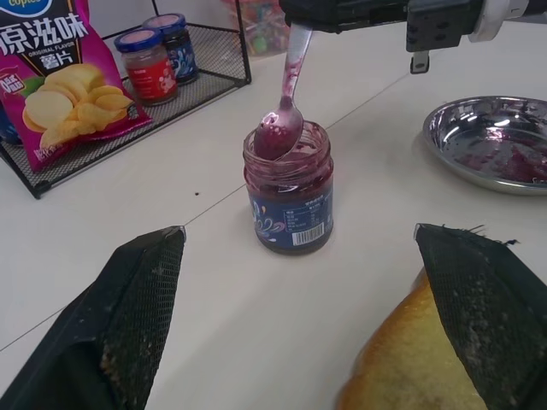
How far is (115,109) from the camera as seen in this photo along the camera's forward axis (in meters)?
0.369

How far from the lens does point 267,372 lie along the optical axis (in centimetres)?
18.3

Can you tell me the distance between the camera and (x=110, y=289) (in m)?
0.065

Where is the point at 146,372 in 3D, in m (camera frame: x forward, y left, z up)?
(0.071, 0.027, -0.035)

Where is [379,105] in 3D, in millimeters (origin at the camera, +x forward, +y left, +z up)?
(391, -123, 116)

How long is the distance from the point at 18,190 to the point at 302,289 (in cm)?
31.0

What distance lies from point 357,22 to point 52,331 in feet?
0.714

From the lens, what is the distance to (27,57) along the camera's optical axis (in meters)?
0.299

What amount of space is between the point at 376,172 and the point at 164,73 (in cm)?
30.0

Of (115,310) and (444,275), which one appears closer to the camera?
(115,310)

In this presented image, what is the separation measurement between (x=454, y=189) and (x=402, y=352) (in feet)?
0.532

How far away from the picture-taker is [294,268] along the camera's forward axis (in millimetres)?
234

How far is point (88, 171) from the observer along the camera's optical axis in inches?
13.95

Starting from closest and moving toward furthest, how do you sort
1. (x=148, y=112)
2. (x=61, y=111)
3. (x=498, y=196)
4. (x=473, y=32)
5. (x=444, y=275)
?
1. (x=444, y=275)
2. (x=473, y=32)
3. (x=498, y=196)
4. (x=61, y=111)
5. (x=148, y=112)

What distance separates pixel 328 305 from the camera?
21.1 cm

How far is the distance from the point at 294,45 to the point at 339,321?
17.0 cm

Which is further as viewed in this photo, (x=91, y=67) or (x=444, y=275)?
(x=91, y=67)

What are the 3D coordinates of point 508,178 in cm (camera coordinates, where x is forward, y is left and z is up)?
(26.4, -18.6, 2.1)

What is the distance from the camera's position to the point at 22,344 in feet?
0.698

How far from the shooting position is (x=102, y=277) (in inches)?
2.68

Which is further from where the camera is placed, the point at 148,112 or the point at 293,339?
the point at 148,112

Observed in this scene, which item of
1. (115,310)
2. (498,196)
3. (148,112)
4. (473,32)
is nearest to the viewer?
(115,310)

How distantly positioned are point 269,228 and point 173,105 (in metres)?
0.289
